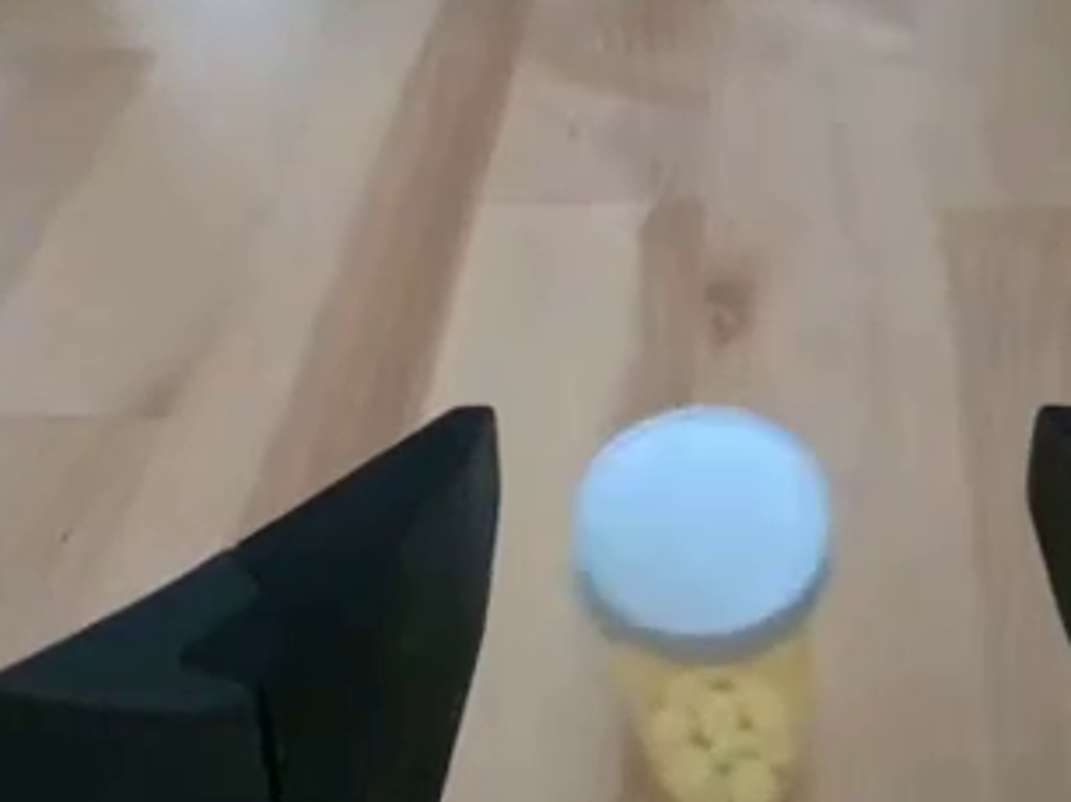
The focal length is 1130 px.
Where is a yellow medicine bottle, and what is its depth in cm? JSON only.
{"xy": [705, 516], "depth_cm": 11.1}
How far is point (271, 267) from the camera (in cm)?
22.7
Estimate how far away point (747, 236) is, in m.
0.22
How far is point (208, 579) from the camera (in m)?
0.07
